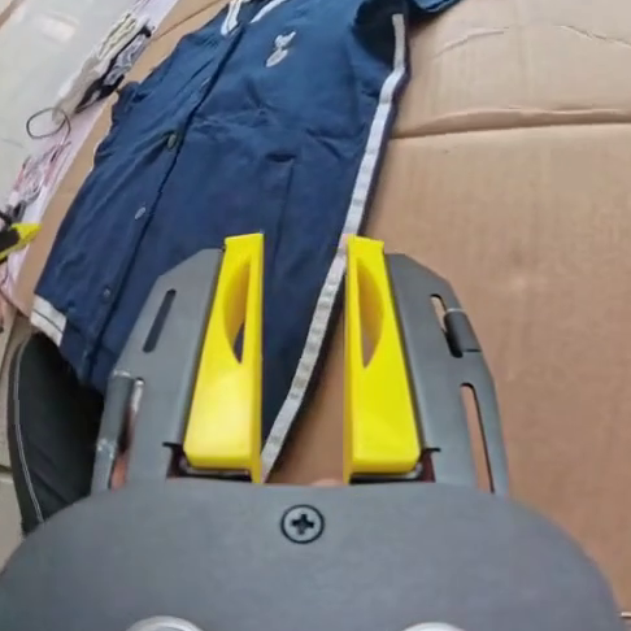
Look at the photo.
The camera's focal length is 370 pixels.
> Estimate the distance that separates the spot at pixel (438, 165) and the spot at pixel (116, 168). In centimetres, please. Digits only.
91.3
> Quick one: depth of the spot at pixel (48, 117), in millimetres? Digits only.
1802
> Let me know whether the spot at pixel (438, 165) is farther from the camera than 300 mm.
yes
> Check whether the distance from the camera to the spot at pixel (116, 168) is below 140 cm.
yes
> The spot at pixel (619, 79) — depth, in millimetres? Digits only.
272
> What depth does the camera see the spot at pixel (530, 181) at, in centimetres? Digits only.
32.2
